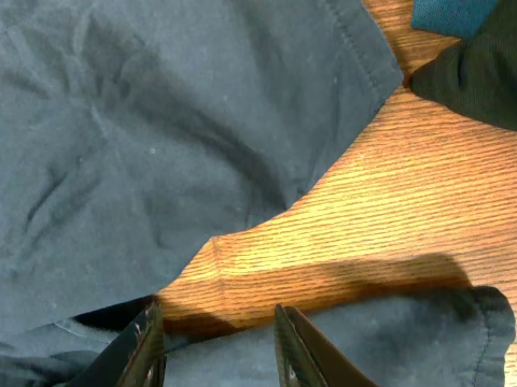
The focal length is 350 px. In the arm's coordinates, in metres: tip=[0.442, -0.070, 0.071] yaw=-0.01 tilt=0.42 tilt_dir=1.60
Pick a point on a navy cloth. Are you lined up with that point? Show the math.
Navy cloth: at (451, 17)
Spot straight below the gripper: (230, 261)
Error right in the image: about 0.099 m
Error up in the image: about 0.113 m
Image right, in the arm's axes = (cos(yaw), sin(yaw)) = (cos(-0.01), sin(-0.01)) = (1.000, -0.010)
Image up, in the arm's axes = (-sin(yaw), cos(yaw)) = (0.010, 1.000)
Move = error right * image right + error up * image up = 0.099 * (1.000, -0.010) + 0.113 * (0.010, 1.000) = (0.100, 0.112) m
New position = tip + move = (0.442, -0.070) + (0.100, 0.112) = (0.542, 0.042) m
Distance to move = sqrt(0.100^2 + 0.112^2) = 0.150 m
Lined up (within 0.02 m)? 0.150 >= 0.02, so no
